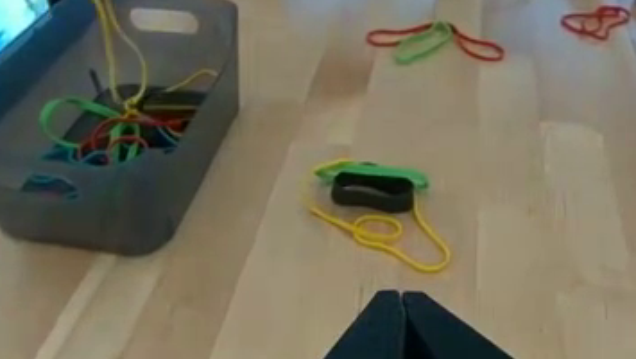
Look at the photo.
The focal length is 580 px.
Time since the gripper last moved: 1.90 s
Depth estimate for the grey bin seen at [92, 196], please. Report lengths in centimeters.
32.4
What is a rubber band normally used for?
It is normally used to hold items together in a bundle.
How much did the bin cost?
Can't tell from the photo.
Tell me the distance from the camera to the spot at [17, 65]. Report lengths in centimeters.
40.8
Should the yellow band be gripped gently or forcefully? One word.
Gently
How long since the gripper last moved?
The gripper last moved 1.90 s ago.
